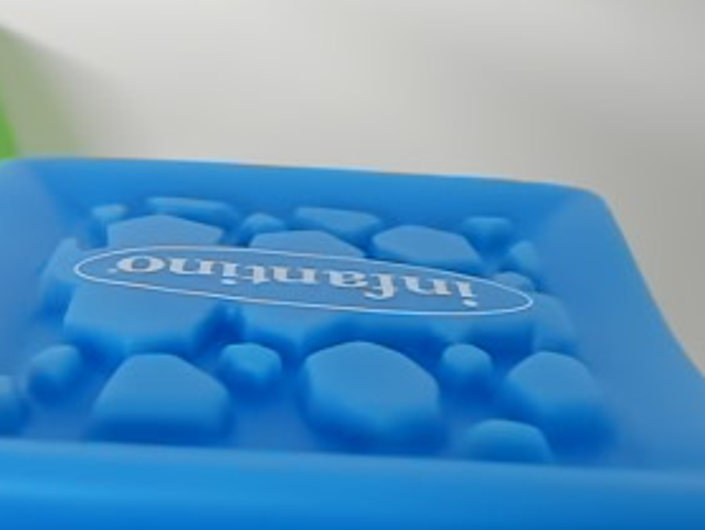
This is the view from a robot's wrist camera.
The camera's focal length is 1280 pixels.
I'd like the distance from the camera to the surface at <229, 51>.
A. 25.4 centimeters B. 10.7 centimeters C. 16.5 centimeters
A
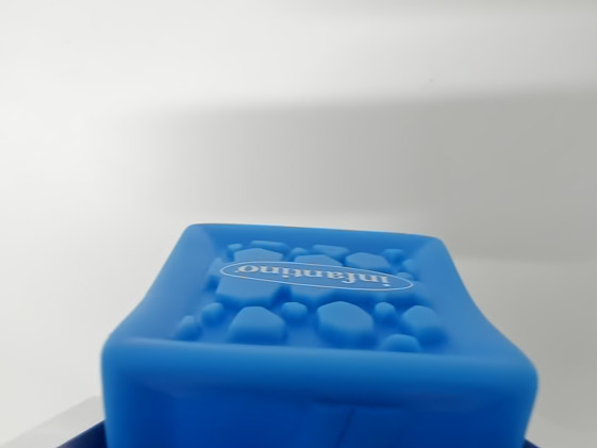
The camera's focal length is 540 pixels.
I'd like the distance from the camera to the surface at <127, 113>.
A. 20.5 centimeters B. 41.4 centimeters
A
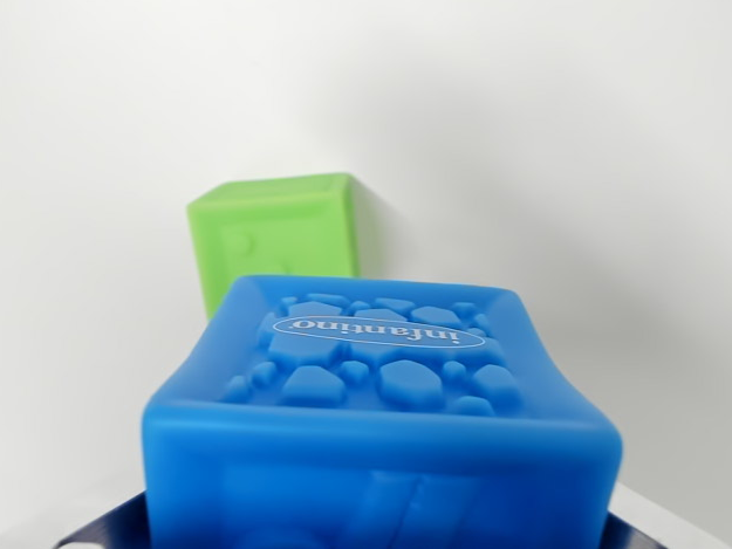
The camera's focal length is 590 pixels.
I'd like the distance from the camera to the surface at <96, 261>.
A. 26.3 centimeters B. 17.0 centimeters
A
